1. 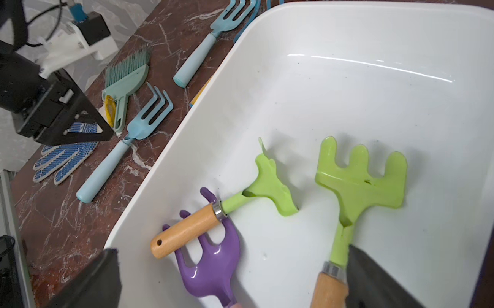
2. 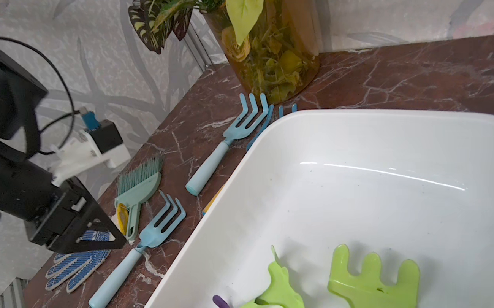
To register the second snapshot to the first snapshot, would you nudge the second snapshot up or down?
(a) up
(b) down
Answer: (a) up
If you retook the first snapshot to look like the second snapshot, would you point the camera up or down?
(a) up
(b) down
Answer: (a) up
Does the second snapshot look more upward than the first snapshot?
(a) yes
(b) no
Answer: (a) yes
